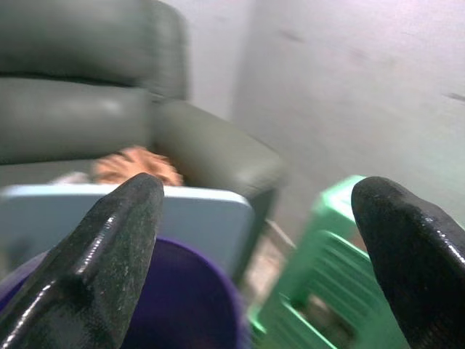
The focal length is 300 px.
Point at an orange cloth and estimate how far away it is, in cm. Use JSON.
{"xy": [113, 169], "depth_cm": 81.5}
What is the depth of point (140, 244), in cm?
7.9
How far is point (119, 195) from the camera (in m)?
0.08
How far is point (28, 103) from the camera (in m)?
0.84
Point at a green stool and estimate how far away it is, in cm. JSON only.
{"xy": [339, 305], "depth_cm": 68.2}
